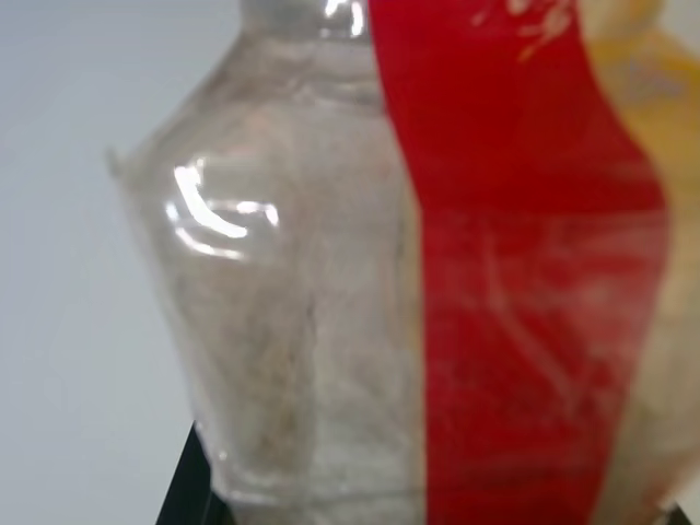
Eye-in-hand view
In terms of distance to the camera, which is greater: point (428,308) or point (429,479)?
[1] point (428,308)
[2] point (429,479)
[1] point (428,308)
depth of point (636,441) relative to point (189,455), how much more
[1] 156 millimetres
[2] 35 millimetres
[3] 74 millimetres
[3] 74 millimetres
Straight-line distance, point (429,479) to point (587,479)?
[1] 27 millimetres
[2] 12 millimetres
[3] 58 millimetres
[1] 27 millimetres
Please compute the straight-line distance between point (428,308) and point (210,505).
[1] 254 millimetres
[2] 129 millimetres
[2] 129 millimetres
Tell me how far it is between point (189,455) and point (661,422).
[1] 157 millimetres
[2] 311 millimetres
[1] 157 millimetres
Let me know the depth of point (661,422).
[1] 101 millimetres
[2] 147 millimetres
[2] 147 millimetres
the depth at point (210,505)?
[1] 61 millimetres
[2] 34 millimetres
[1] 61 millimetres
